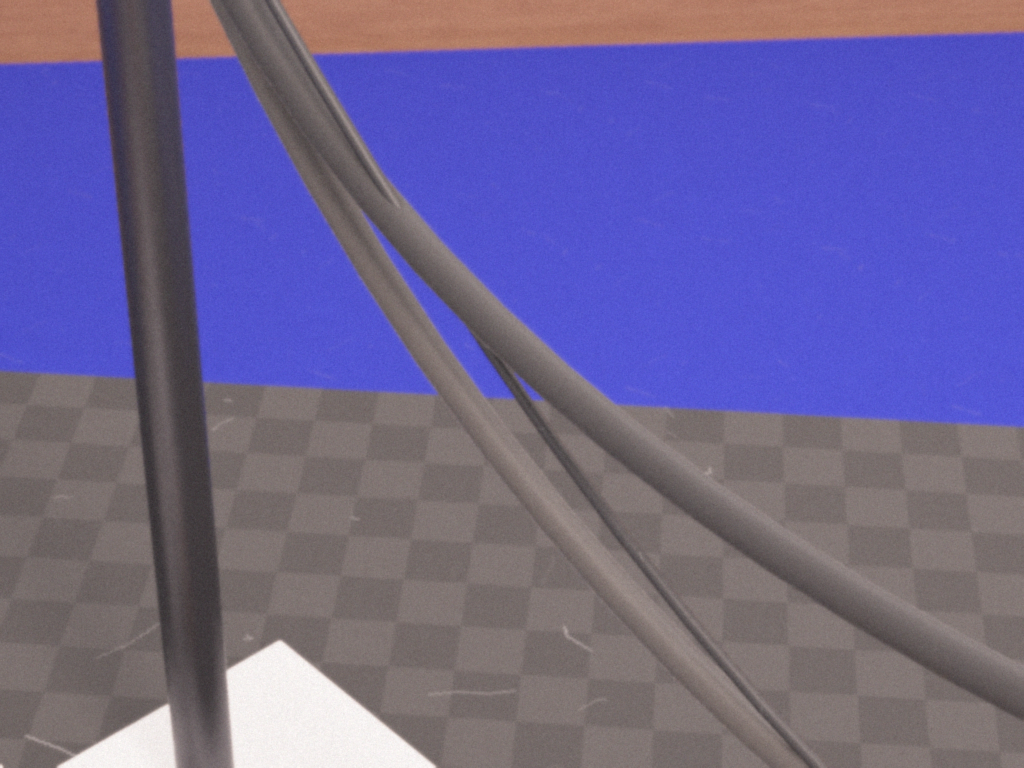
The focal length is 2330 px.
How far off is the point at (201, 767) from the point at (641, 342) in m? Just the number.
1.911

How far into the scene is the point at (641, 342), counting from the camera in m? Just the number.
2.608

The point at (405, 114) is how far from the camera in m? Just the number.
3.024

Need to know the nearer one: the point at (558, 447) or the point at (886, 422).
point at (558, 447)

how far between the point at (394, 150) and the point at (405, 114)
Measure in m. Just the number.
0.094

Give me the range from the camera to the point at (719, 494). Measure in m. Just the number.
0.478

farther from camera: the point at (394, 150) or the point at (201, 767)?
point at (394, 150)

